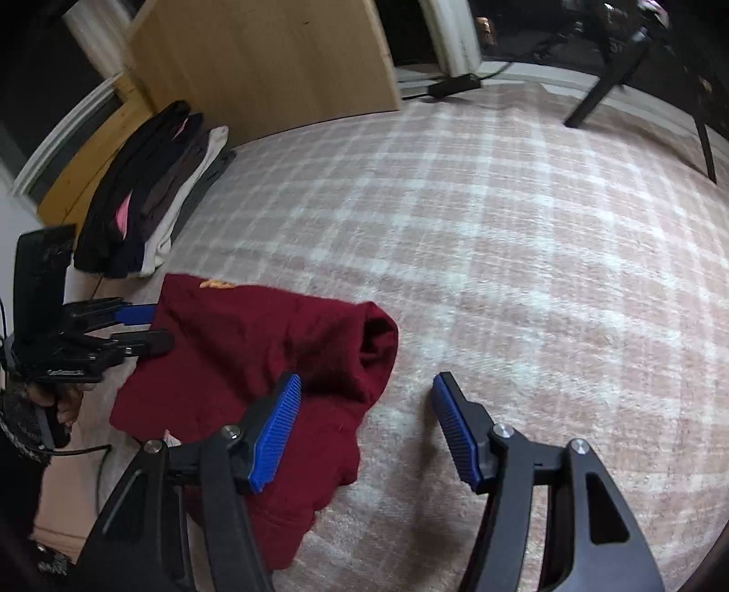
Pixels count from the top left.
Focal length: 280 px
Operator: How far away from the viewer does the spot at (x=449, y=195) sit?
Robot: 0.182 m
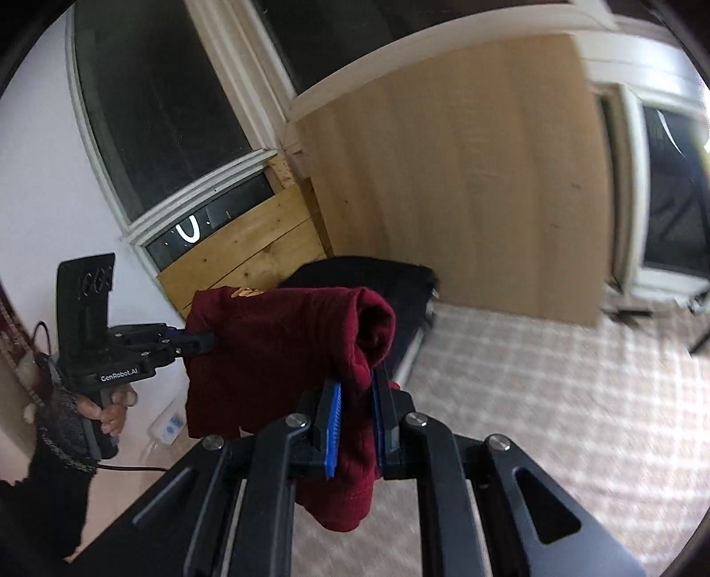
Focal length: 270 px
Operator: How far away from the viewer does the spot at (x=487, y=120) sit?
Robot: 0.280 m
